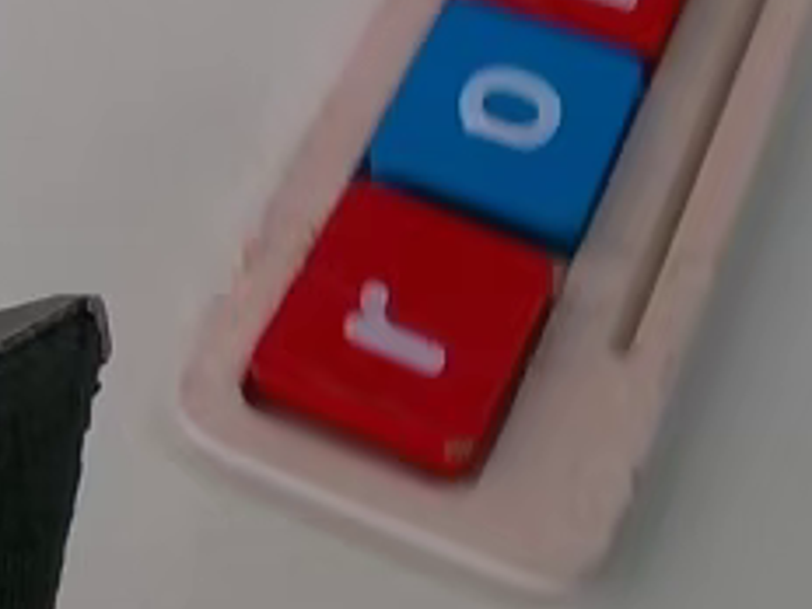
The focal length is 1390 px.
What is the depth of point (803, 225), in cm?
19.5
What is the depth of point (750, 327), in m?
0.187
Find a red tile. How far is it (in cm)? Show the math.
Pixel: (404, 327)
Opposite edges: (293, 284), (520, 377)
Size in pixels = sqrt((520 - 293)^2 + (377 - 284)^2) = 245 px
Physical size ≈ 3.1 cm
Depth = focal length * physical size / size in pixels = 1390 * 3.1 / 245 = 17.6 cm
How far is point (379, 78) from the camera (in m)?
0.197
